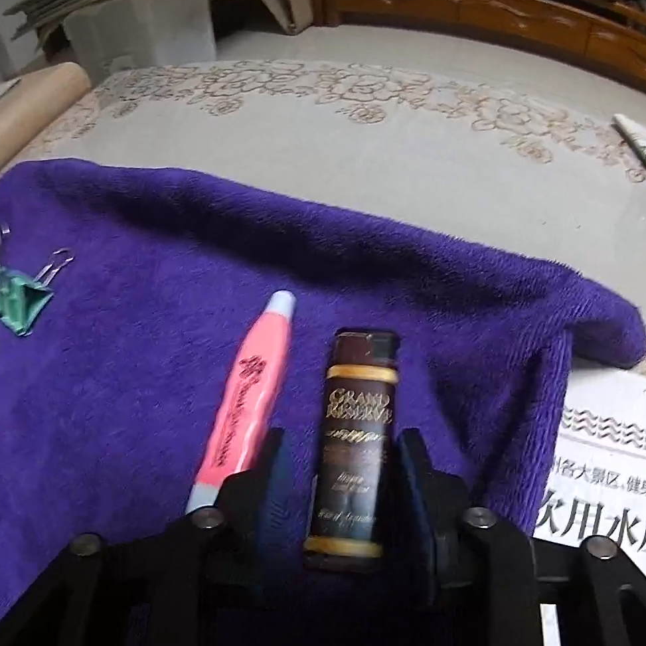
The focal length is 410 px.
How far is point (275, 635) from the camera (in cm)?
9.6
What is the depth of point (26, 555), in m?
0.106
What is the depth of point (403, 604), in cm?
10.0
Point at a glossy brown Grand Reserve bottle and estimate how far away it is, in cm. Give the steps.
Pixel: (362, 376)
Endpoints: (320, 446), (387, 452)
Apparent span = sqrt((387 - 320)**2 + (452 - 446)**2) = 67 px
Physical span ~ 2.0 cm
Depth = focal length * physical span / apparent span = 410 * 2.0 / 67 = 12.2 cm
